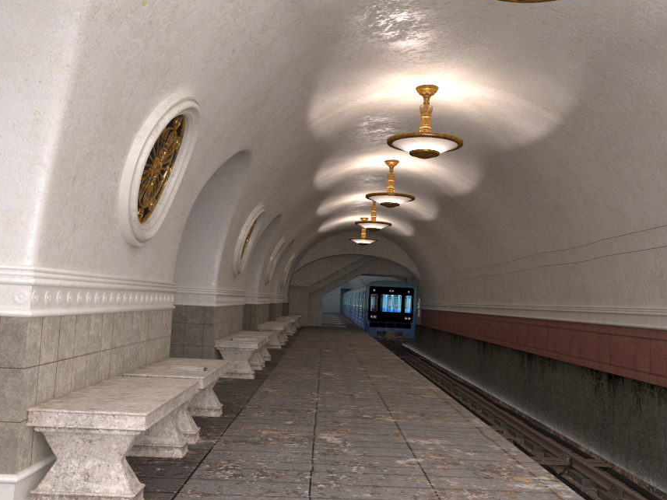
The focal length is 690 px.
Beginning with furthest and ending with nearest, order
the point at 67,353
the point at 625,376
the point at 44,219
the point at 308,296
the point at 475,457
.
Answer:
the point at 308,296, the point at 625,376, the point at 475,457, the point at 67,353, the point at 44,219

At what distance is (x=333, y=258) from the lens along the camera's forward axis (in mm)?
29092

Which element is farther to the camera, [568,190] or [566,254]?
[566,254]

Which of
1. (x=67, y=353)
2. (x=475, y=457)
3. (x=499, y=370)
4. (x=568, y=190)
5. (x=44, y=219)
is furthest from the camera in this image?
(x=499, y=370)

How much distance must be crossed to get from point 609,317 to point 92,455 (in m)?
8.05

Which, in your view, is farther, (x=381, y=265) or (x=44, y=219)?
(x=381, y=265)

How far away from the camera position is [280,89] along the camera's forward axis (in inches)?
283

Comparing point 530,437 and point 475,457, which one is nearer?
point 475,457

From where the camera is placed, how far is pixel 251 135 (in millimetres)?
7732

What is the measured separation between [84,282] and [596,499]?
21.4ft

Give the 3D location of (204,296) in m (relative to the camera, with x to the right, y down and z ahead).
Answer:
(-1.77, 0.64, 9.54)

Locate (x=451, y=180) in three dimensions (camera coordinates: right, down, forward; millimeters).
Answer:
(2449, -1443, 14298)

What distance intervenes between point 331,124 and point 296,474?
6405mm

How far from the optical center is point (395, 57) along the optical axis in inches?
311

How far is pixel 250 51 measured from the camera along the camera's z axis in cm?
572

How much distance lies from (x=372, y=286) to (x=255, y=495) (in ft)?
83.6

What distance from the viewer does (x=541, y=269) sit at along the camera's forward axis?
501 inches

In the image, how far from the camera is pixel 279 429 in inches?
235

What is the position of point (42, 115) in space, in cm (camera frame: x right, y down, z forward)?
(-147, -68, 352)

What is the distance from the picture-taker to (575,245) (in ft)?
35.4

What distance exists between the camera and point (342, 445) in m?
5.41

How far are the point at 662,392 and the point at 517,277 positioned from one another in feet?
20.2

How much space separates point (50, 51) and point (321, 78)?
462cm
